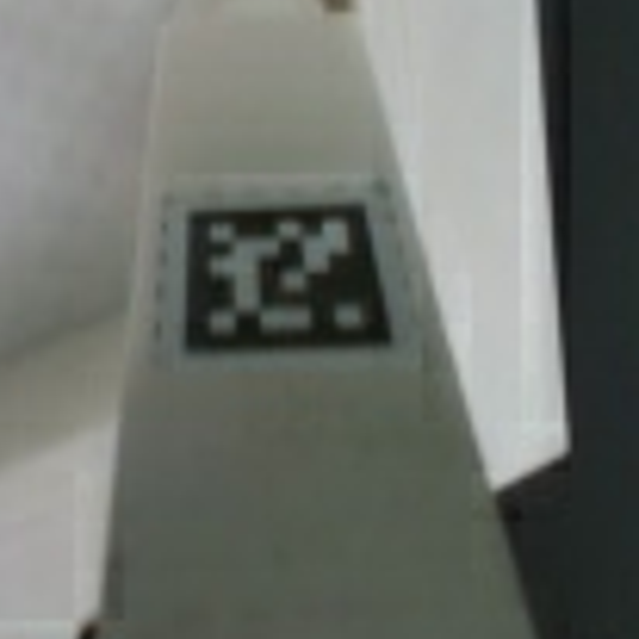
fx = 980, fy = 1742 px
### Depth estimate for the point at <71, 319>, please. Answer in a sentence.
The distance between the lens and the point at <71, 319> is 19.0 cm.

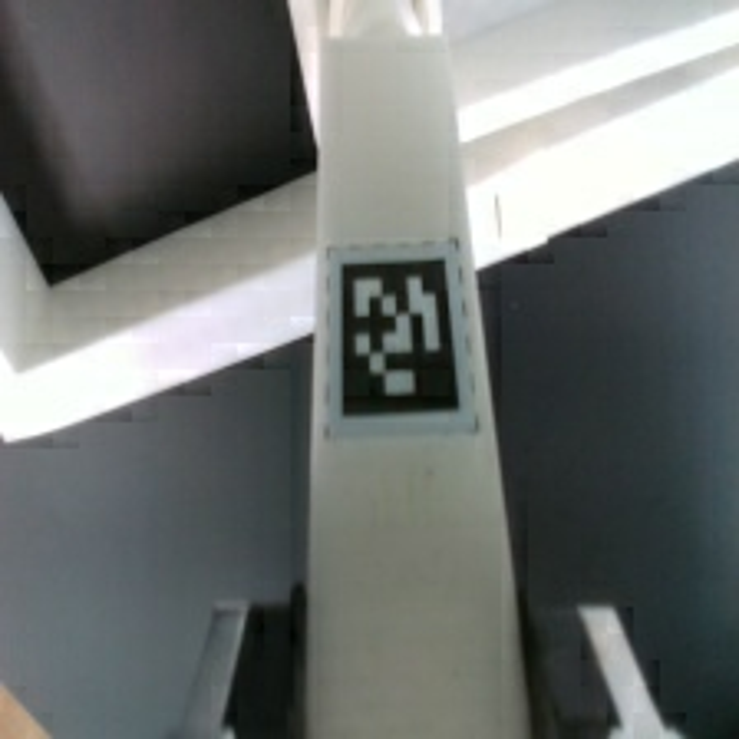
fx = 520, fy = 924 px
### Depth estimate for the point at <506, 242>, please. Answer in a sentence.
The distance between the lens and the point at <506, 242> is 18.3 cm.

